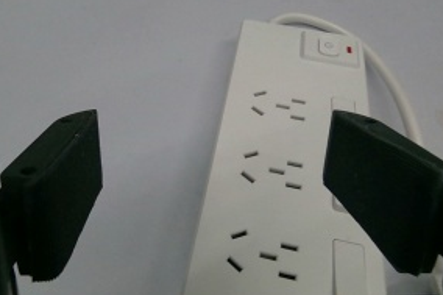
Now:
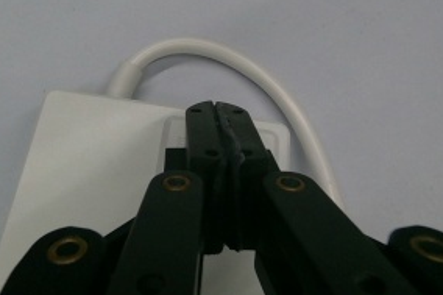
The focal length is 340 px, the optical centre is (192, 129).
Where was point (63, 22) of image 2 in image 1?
[231, 8]
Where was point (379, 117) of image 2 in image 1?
[408, 54]
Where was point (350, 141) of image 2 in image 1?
[393, 63]
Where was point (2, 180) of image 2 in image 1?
[210, 68]
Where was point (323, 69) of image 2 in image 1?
[374, 32]
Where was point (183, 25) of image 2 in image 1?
[294, 12]
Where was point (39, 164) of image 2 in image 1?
[245, 44]
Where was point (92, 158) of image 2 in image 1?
[270, 43]
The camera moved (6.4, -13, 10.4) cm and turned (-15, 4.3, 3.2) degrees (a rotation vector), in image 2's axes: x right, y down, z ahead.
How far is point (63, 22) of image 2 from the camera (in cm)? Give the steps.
Same point in image 1: (231, 8)
Lens distortion: small
With the camera's turn undone = (231, 8) rotated by (15, -4.3, -3.2) degrees = (198, -106)
Shift in x = 198 − 63 = 135 px
Pixels from centre = 198 − 192 = 6 px
Depth = (focal length × move right − pixels from centre × move ahead) ÷ shift = (340 × 6.4 − 6 × 10.4) ÷ 135 = (2176 − 62.4) ÷ 135 = 2113.6 ÷ 135 = 15.7 cm
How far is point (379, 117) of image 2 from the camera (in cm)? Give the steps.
Same point in image 1: (408, 54)
Lens distortion: small
With the camera's turn undone = (408, 54) rotated by (15, -4.3, -3.2) degrees = (386, -54)
Shift in y = -54 − 117 = -171 px
Pixels from centre = -54 − 129 = -183 px
Depth = (focal length × move down − pixels from centre × move ahead) ÷ shift = (340 × (-13) − (-183) × 10.4) ÷ (-171) = (-4420 − (-1903.2)) ÷ (-171) = -2516.8 ÷ (-171) = 14.7 cm
